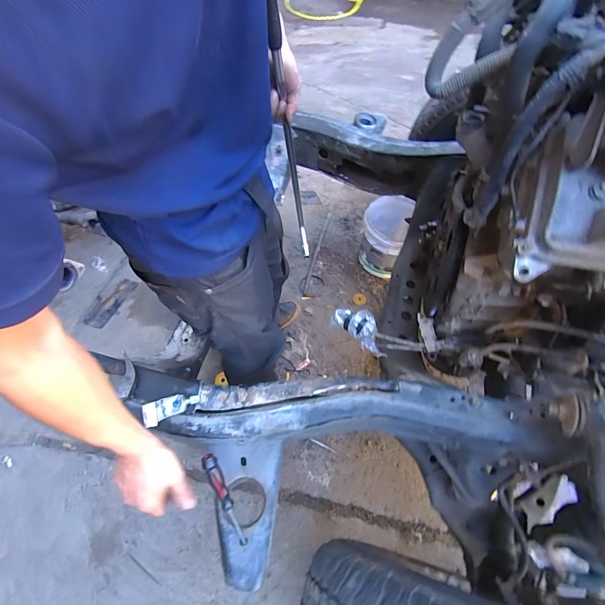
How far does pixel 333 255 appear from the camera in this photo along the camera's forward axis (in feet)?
5.174

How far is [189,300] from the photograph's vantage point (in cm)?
52.5

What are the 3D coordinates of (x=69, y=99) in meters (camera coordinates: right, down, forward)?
(-0.128, -0.111, 0.179)

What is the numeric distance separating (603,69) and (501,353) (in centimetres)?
63.9

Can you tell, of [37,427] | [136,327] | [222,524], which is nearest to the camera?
[222,524]

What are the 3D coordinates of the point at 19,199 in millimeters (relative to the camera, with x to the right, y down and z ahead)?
(-153, -56, 176)

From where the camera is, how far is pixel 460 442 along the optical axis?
2.084 ft

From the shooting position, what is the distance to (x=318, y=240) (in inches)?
63.66

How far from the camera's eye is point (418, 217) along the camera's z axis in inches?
42.80

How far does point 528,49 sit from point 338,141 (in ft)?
2.694

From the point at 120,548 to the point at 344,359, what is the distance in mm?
931

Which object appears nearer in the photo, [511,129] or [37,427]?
[511,129]

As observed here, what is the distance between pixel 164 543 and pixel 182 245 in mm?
1010

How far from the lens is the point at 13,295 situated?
209 millimetres

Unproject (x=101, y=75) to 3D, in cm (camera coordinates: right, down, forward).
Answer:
(-11.6, -13.1, 18.9)

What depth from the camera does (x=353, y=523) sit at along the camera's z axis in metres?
1.031

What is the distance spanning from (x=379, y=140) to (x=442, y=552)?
1.325 metres

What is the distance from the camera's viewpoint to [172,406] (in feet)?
2.087

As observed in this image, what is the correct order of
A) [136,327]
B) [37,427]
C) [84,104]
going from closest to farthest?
[84,104]
[37,427]
[136,327]

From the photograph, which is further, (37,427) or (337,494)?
(37,427)

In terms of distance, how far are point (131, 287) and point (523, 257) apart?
1.474 meters

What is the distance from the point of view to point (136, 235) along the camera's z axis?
1.331ft

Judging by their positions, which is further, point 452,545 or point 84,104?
point 452,545
